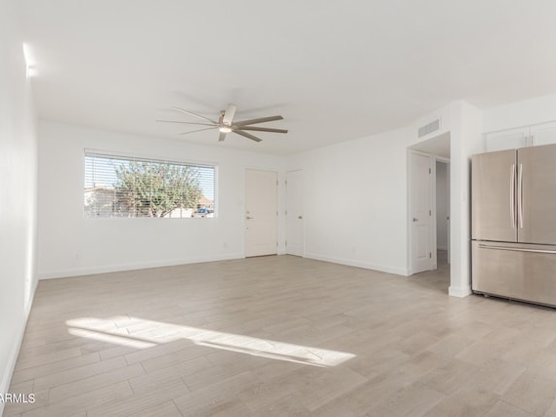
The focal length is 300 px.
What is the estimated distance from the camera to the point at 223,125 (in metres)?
4.02

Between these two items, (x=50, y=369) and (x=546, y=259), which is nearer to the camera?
(x=50, y=369)

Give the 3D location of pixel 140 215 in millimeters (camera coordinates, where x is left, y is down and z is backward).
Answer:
(2702, 133, -5897)

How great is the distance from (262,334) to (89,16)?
9.72 feet

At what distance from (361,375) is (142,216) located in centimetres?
515

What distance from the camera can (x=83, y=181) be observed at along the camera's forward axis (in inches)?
209

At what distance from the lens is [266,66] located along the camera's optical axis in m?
3.08

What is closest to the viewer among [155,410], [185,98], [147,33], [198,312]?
[155,410]

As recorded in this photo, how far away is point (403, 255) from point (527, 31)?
11.8 ft

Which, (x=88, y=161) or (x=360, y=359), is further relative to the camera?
(x=88, y=161)

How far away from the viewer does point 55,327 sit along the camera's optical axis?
9.48 feet

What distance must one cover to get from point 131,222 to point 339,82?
452cm

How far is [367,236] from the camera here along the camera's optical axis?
19.2 feet

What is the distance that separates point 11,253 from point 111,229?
365 cm

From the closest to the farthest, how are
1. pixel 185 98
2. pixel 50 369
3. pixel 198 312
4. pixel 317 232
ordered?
pixel 50 369, pixel 198 312, pixel 185 98, pixel 317 232

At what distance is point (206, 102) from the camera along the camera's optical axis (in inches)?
159

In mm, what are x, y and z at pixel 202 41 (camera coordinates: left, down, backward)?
(661, -1471, -2642)

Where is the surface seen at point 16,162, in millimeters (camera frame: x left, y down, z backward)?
(2001, -352, -2301)

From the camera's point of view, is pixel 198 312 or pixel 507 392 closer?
pixel 507 392

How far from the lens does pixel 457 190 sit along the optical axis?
4.08 m

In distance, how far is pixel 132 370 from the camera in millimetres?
2103

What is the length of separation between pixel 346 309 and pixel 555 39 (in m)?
3.17

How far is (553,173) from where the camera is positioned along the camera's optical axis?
341 cm
